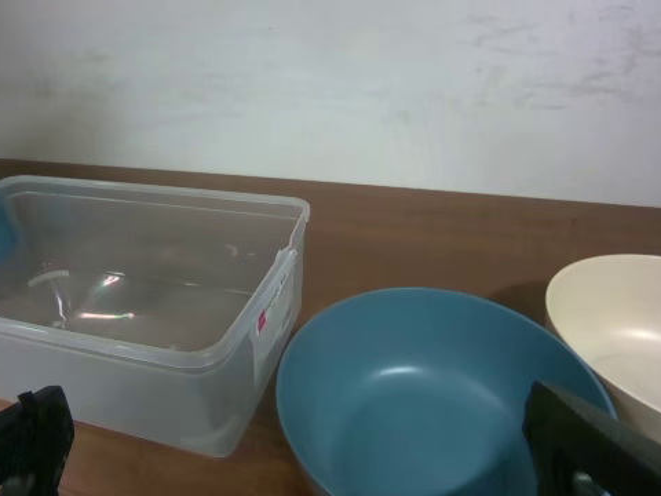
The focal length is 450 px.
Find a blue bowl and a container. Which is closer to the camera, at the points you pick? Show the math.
Blue bowl: at (411, 367), depth ≈ 31.2 cm
Container: at (135, 310), depth ≈ 40.6 cm
Comparison: 31.2 < 40.6
Closer to the camera: blue bowl
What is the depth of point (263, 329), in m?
0.287
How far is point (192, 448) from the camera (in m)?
0.277
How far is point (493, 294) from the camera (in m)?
0.404
